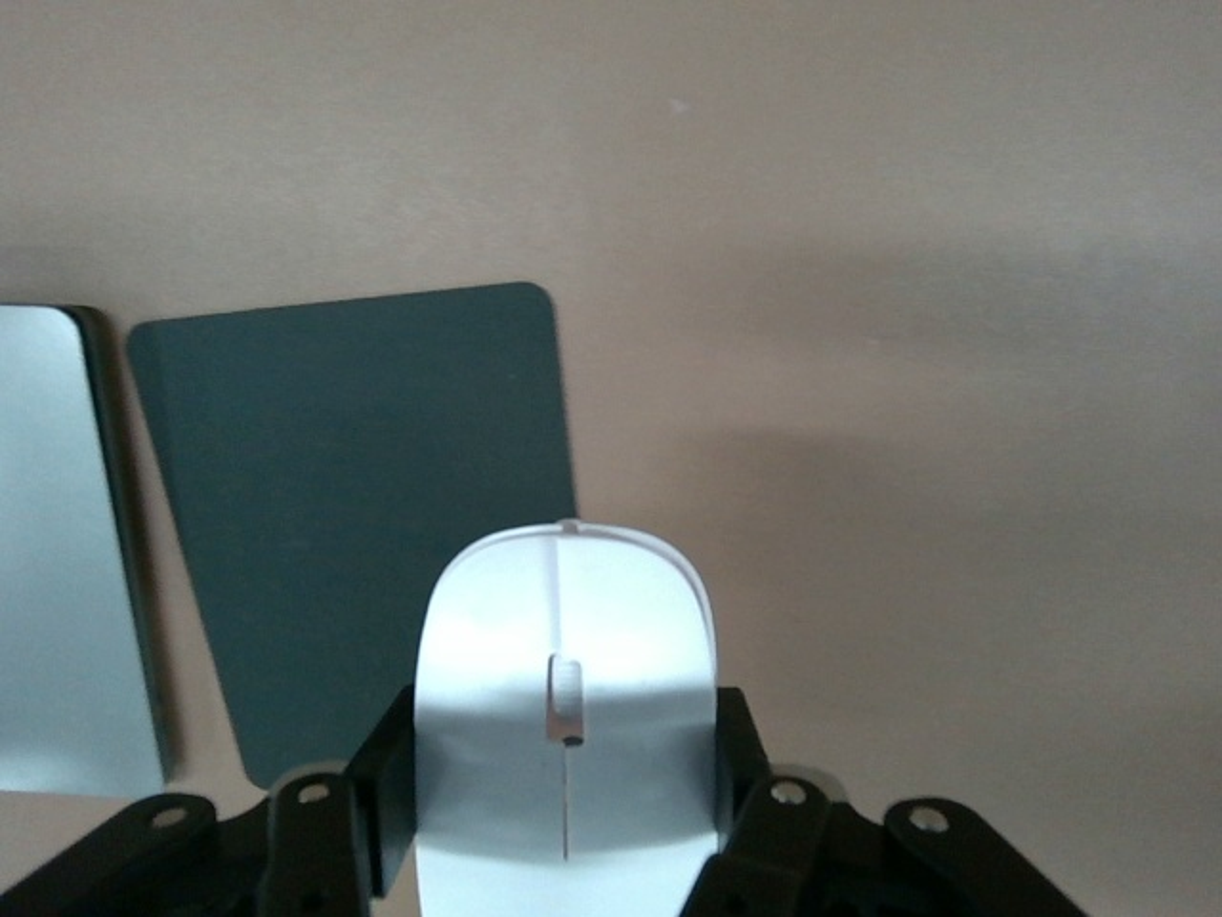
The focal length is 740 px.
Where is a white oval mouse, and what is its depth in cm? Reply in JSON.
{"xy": [566, 669], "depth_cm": 13.1}
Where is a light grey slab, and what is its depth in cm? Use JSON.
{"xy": [79, 725], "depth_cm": 31.3}
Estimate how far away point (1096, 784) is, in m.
0.30
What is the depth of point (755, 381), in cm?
26.5
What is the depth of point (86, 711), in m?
0.31
